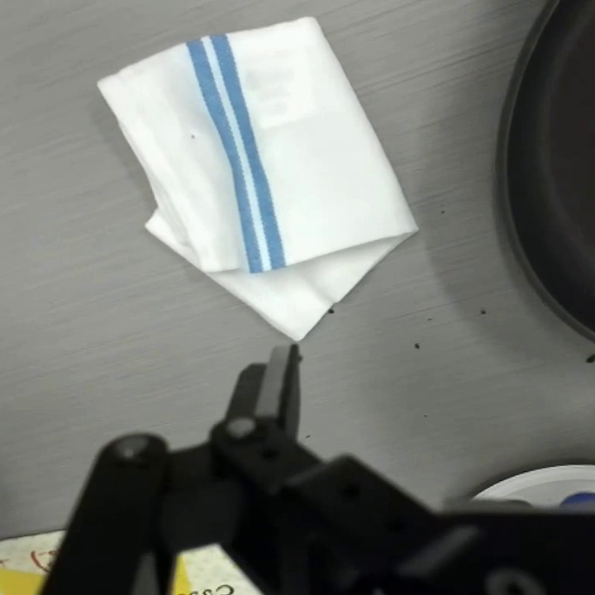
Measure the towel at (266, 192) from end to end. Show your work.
Real size ≈ 20.5 cm
Edges: (191, 41), (326, 311)
Size in pixels = √((326 − 191)² + (311 − 41)²) = 302 px
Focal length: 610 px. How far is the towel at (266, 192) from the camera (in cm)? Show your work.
Depth = focal length × real size / size in pixels = 610 × 20.5 / 302 = 41.4 cm
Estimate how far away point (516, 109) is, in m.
0.338
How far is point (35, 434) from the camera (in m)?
0.539
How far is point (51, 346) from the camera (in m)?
0.494
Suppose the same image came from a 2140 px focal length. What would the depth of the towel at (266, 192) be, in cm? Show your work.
Depth = focal length × real size / size in pixels = 2140 × 20.5 / 302 = 145.3 cm
